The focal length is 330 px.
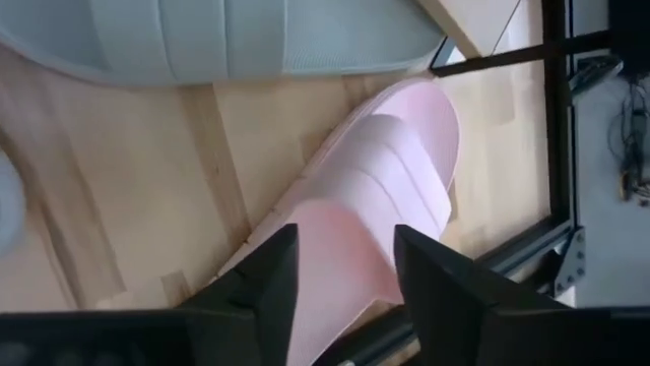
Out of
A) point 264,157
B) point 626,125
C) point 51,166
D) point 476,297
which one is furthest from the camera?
point 626,125

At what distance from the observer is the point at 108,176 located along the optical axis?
16.5cm

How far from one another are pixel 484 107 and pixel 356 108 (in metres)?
0.139

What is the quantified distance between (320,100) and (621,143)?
3.166 meters

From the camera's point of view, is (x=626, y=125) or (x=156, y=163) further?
(x=626, y=125)

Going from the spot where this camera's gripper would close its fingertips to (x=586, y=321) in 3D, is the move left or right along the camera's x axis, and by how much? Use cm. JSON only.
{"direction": "right", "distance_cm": 2.0}

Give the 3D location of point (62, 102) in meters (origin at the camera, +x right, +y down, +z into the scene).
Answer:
(-0.122, -0.037, 0.153)

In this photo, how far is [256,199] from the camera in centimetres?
20.3

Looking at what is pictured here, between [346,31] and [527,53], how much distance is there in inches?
4.27

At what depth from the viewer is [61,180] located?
15.6cm

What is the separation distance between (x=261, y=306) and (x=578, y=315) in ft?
0.162

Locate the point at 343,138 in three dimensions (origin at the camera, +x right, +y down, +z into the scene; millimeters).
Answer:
(12, -25, 200)

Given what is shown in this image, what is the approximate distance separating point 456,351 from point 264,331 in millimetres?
40

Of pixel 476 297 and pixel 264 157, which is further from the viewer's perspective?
pixel 264 157

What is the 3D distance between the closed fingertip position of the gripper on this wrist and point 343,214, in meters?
0.062

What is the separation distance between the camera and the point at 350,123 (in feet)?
0.691

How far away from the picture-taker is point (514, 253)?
1.019ft

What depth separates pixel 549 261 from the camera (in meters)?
0.347

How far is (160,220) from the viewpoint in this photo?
0.589ft

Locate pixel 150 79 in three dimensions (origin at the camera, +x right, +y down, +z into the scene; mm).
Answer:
(-79, -46, 150)

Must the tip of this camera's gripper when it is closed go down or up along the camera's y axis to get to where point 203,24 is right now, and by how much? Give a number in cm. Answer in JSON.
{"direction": "up", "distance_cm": 7.8}

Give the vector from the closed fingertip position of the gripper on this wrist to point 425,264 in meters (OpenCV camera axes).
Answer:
(0.014, 0.002, -0.029)

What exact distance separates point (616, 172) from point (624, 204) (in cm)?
30.5

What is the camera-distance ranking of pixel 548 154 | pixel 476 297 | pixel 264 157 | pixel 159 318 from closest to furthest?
pixel 159 318
pixel 476 297
pixel 264 157
pixel 548 154

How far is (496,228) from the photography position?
319 mm

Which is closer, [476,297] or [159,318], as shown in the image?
[159,318]

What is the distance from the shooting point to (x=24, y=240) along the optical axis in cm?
15.1
